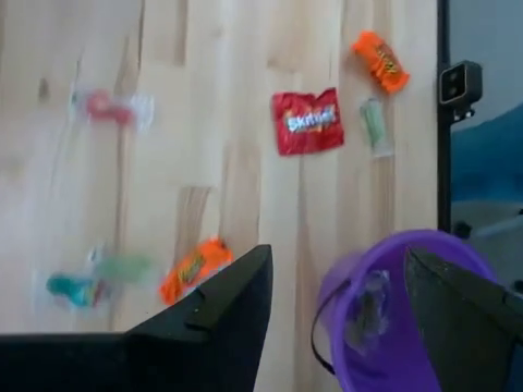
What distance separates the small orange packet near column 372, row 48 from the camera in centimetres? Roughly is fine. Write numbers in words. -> Forty-two centimetres
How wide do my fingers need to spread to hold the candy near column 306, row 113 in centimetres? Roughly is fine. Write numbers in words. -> Eight centimetres
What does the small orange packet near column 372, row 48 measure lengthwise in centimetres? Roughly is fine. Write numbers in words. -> Eight centimetres
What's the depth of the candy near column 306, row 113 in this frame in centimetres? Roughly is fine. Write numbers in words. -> Forty centimetres
